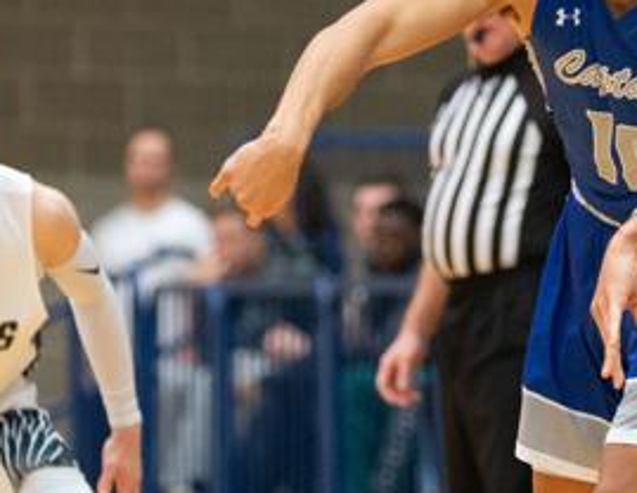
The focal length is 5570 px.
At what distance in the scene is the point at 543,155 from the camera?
1262 cm

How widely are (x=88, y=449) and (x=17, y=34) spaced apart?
288 centimetres

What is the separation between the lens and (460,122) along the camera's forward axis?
12906mm

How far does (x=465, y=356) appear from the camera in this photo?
41.7 feet

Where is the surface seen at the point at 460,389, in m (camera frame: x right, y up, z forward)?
(0.32, -0.33, 12.74)

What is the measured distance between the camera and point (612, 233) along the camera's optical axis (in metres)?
9.34

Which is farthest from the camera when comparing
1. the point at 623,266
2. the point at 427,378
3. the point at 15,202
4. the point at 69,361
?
the point at 69,361

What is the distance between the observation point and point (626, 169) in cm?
914

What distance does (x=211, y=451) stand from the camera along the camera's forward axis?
20.7m

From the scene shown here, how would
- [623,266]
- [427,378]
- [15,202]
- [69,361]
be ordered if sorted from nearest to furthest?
1. [623,266]
2. [15,202]
3. [427,378]
4. [69,361]

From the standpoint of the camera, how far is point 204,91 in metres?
25.0

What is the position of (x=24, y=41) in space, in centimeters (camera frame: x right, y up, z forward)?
(-130, 90, 2458)

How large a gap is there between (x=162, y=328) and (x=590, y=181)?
12128 mm

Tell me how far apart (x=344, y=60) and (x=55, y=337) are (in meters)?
15.3

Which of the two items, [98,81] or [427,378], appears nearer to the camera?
[427,378]

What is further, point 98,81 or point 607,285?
point 98,81

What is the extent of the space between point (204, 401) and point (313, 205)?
69.6 inches

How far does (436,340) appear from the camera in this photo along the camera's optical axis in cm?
1301

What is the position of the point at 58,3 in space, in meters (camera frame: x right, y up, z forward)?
(-1.15, 1.07, 24.66)

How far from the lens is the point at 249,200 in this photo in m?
8.32

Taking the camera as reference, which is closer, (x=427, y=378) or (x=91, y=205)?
(x=427, y=378)

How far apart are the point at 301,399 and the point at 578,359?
35.0ft

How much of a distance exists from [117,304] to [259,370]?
30.1 feet
